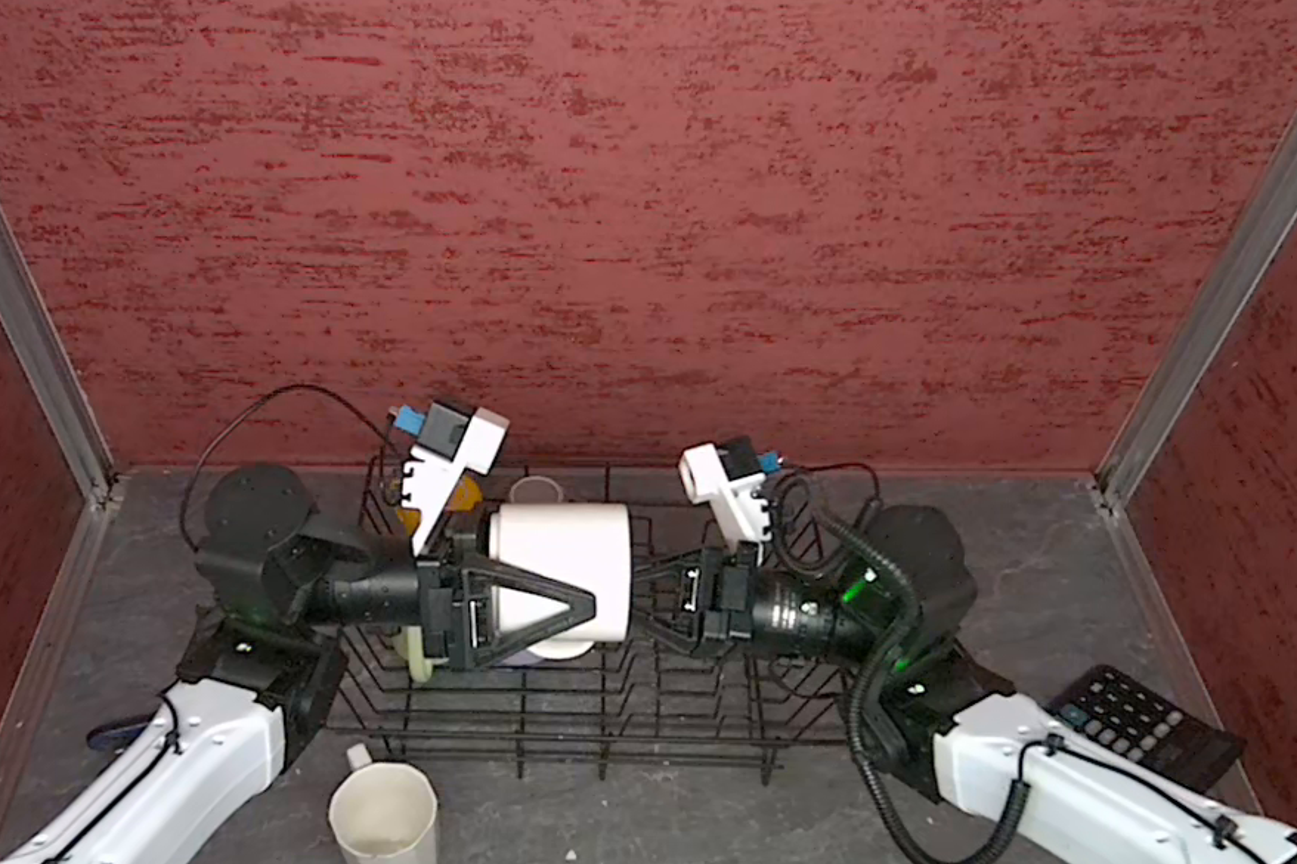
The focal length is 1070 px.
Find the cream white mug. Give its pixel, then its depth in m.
(383, 816), 0.908 m
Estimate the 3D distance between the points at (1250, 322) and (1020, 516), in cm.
28.9
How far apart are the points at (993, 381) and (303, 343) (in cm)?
74.9
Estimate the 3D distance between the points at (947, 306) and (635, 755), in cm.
55.9
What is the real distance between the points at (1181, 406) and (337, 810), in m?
0.983
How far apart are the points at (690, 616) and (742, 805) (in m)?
0.366
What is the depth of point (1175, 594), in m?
1.189
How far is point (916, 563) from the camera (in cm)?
61.1
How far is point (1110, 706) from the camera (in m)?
1.026
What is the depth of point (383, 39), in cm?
88.3
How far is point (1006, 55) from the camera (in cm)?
90.0
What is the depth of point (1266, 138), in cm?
96.5
